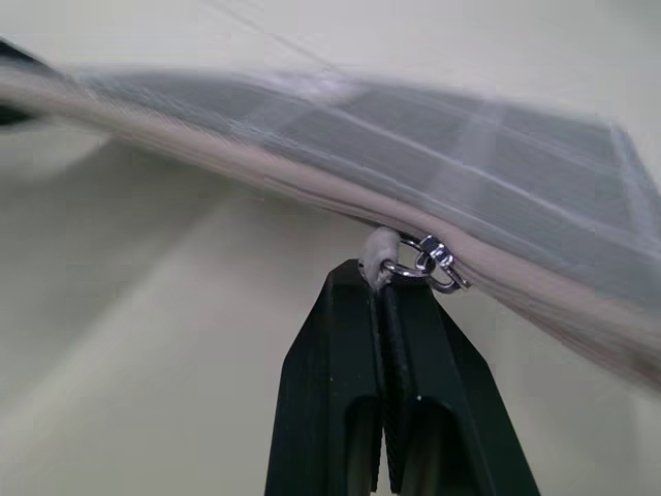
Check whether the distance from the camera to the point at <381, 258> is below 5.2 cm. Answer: no
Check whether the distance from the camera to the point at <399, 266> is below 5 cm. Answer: no
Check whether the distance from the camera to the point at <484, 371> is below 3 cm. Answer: no
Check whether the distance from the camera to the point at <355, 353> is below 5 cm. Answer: no
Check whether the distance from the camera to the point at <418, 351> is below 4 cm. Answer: no
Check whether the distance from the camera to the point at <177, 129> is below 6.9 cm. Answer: no
